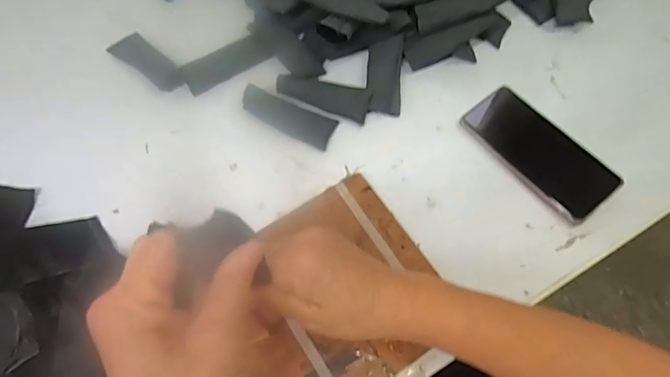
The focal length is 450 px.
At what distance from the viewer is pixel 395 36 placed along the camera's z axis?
0.526m

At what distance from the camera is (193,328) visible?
199 millimetres

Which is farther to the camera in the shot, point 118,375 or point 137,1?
point 137,1

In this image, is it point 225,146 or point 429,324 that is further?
point 225,146

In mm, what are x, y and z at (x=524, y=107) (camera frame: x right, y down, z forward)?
(213, -91, 511)

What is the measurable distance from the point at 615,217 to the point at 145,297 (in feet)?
1.452

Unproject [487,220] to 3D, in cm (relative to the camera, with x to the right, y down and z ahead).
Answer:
(15.6, 3.3, 46.5)

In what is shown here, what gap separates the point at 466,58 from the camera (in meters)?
0.542

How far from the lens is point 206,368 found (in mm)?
196

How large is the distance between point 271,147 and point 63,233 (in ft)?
0.714

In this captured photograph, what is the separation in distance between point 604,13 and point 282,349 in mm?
549

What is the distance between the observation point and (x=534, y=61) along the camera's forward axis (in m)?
0.541

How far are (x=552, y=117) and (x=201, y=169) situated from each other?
396 millimetres

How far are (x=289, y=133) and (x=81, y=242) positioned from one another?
0.231 metres

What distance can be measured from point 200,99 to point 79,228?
0.188 meters

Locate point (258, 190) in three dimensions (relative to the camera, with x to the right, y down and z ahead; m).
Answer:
(-0.080, 0.002, 0.478)

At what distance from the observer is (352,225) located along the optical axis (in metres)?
0.443

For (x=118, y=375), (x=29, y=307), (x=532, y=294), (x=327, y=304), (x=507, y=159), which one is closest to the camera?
(x=118, y=375)

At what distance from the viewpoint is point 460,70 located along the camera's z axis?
0.537m

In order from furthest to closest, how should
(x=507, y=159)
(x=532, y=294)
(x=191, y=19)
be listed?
(x=191, y=19) → (x=507, y=159) → (x=532, y=294)

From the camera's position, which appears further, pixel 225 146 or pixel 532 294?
pixel 225 146

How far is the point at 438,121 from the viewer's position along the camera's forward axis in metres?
0.507

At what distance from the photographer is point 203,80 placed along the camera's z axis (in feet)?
1.745
